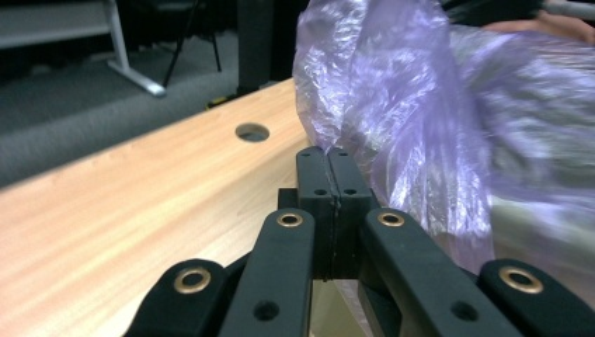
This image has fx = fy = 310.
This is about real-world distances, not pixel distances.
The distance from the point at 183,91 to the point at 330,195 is 1.87 metres.
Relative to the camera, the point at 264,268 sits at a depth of 0.06 metres.
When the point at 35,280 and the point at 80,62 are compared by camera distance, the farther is the point at 80,62.
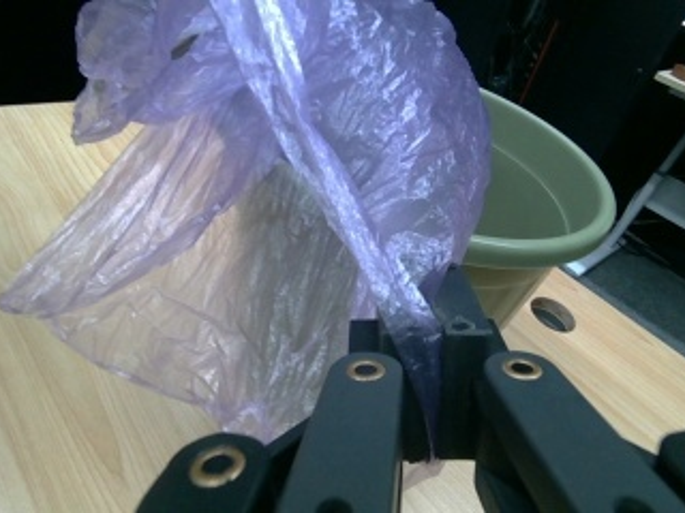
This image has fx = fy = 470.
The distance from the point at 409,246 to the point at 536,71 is 2.11 metres.
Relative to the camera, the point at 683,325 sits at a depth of 1.59 metres.
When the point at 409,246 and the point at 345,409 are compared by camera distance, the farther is the point at 409,246.
